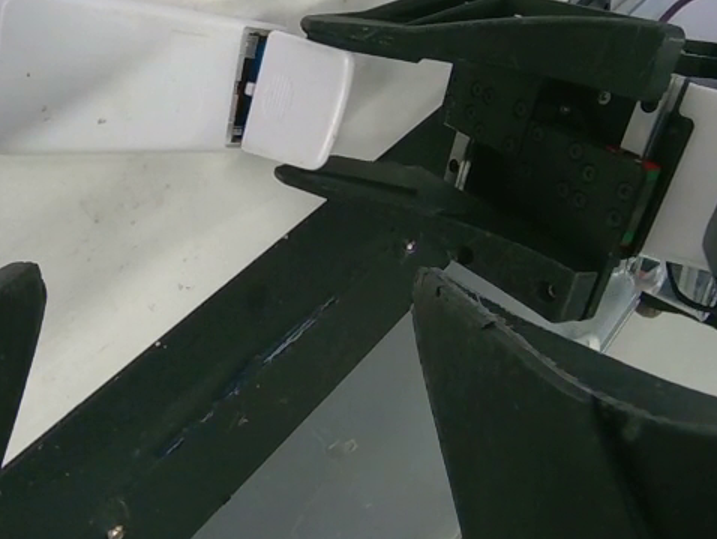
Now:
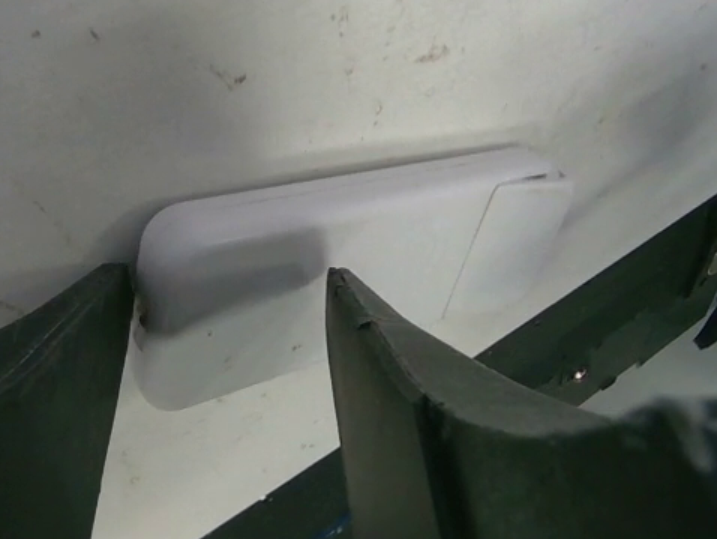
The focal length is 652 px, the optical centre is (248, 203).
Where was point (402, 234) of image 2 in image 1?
[198, 50]
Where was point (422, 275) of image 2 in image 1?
[225, 92]
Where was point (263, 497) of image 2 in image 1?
[157, 340]
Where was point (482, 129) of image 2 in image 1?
out of view
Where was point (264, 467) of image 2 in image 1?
[151, 305]
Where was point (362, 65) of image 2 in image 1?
out of view
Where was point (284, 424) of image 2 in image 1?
[157, 257]
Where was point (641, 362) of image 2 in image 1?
hidden
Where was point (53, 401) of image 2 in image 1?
on the gripper
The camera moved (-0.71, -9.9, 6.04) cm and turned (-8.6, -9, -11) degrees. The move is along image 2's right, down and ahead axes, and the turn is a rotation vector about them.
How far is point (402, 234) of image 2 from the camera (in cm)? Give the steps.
Same point in image 1: (198, 50)
Lens distortion: small
Corrected for the turn = (198, 50) rotated by (8.6, 9, 11) degrees = (342, -55)
Disparity in y = -55 - 234 = -289 px
Pixels from centre = -55 - 203 = -258 px
Depth = (focal length × move down - pixels from centre × move ahead) / disparity = (652 × (-9.9) - (-258) × 6.04) / (-289) = (-6454.8 - (-1558.32)) / (-289) = -4896.48 / (-289) = 16.9 cm
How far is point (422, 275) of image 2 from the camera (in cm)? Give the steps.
Same point in image 1: (225, 92)
Lens distortion: small
Corrected for the turn = (225, 92) rotated by (8.6, 9, 11) degrees = (361, -6)
Disparity in y = -6 - 275 = -281 px
Pixels from centre = -6 - 203 = -209 px
Depth = (focal length × move down - pixels from centre × move ahead) / disparity = (652 × (-9.9) - (-209) × 6.04) / (-281) = (-6454.8 - (-1262.36)) / (-281) = -5192.44 / (-281) = 18.5 cm
